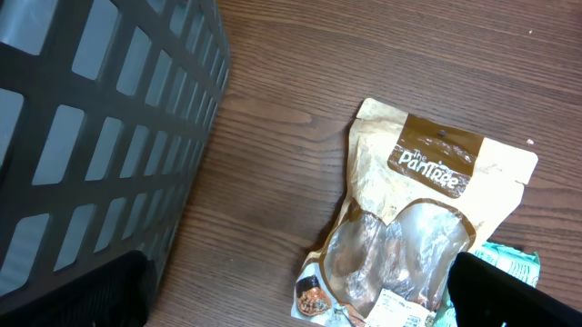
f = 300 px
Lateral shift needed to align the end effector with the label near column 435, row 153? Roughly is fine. 13 cm to the right.
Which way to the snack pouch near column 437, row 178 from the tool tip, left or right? Right.
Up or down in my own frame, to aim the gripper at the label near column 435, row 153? Down.
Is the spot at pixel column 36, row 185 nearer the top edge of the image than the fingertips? Yes.
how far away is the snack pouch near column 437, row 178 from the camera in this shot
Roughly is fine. 26 cm.
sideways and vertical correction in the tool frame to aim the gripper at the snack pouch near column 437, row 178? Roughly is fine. 13 cm to the right, then 5 cm down.
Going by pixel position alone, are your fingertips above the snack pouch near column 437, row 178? No.
